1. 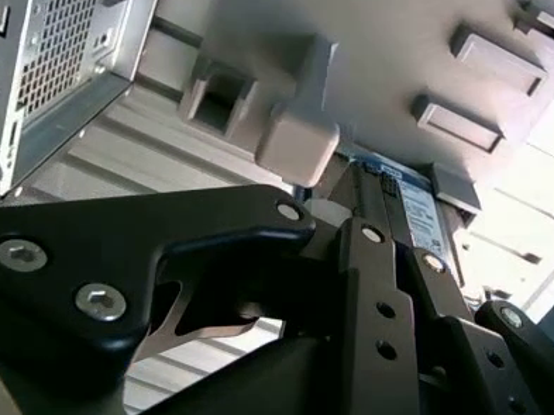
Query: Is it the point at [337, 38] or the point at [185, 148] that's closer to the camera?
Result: The point at [337, 38].
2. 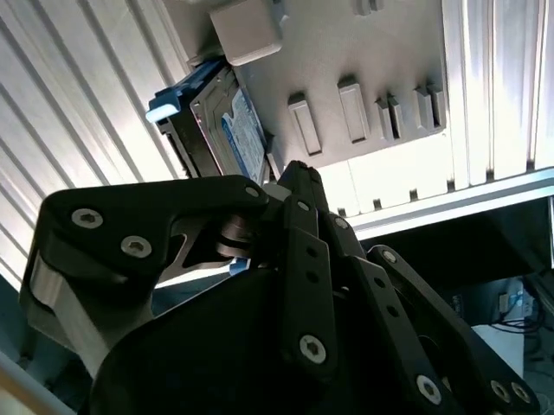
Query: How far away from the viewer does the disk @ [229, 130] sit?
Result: It's roughly 22.1 centimetres from the lens.
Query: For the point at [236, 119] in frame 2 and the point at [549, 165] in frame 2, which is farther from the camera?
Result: The point at [549, 165] in frame 2 is farther.
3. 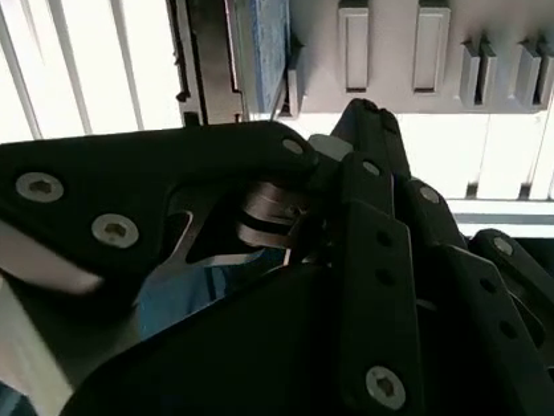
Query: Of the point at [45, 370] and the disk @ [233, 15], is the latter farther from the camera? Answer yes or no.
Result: yes
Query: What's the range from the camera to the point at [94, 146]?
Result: Maybe 9.1 centimetres.
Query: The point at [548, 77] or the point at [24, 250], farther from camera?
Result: The point at [548, 77] is the more distant one.
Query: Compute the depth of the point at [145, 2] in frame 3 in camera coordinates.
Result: Roughly 32.4 centimetres.
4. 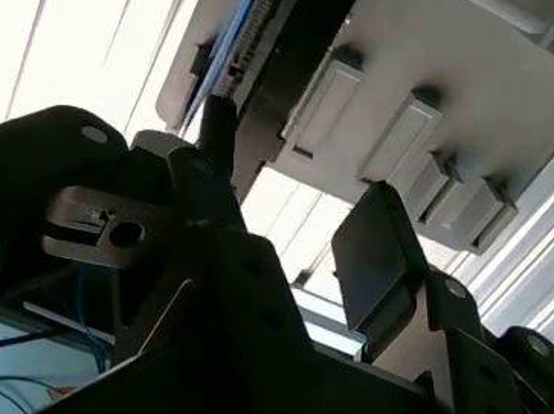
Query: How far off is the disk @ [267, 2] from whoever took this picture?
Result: It's about 15.0 centimetres away.
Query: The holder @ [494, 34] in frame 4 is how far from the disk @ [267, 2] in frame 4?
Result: The distance is about 19.0 centimetres.
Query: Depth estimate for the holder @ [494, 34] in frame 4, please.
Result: Approximately 30.2 centimetres.
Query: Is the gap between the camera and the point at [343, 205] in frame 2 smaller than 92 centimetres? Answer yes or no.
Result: yes
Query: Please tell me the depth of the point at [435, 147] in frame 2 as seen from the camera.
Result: That's 34.1 centimetres.
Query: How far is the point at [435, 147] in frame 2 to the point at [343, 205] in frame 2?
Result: Approximately 10.9 centimetres.
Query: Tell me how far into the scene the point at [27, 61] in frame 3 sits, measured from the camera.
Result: That's 35.8 centimetres.
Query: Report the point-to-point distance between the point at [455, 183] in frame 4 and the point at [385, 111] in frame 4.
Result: About 5.3 centimetres, straight-line.
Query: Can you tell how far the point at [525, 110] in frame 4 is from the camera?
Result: Depth: 32.4 centimetres.
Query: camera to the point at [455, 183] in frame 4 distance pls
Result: Approximately 32.1 centimetres.
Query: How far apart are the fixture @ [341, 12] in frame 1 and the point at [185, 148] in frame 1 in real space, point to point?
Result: Estimated: 14.2 centimetres.
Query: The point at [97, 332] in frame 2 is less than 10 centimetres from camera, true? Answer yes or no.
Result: yes
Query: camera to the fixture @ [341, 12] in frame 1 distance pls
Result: I'd estimate 33.5 centimetres.
